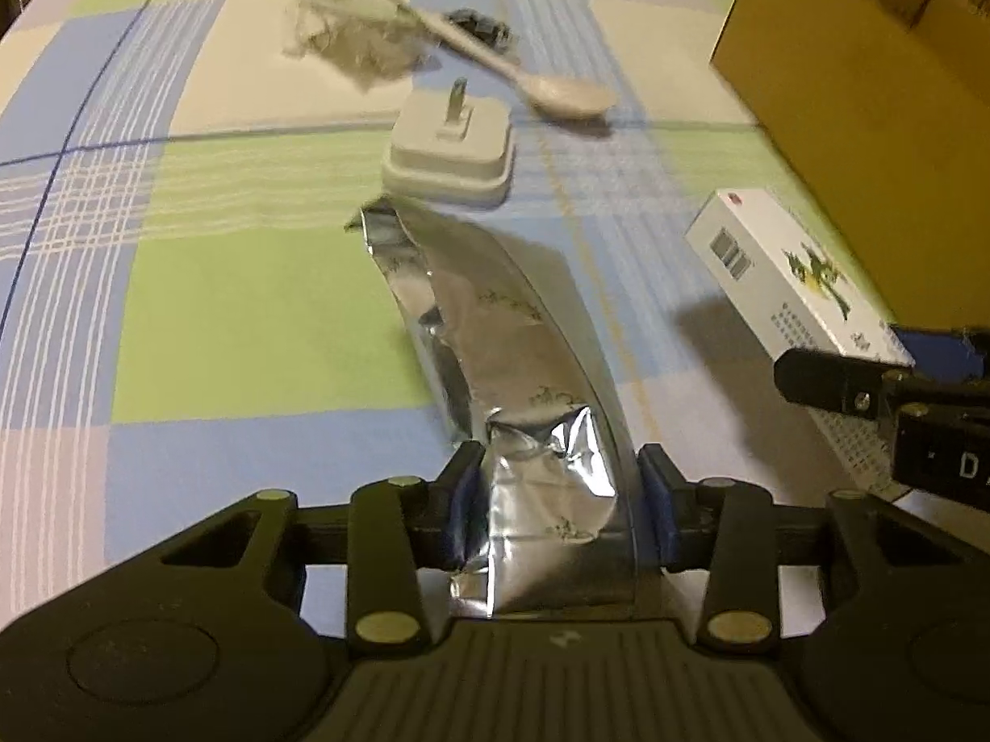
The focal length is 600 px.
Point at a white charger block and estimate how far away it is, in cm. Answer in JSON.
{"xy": [448, 152], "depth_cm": 27.4}
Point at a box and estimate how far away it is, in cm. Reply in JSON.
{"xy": [972, 195], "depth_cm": 24.6}
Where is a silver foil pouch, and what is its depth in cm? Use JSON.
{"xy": [502, 330], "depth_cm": 12.9}
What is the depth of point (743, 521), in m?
0.088
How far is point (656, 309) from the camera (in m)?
0.279
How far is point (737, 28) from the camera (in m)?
0.393
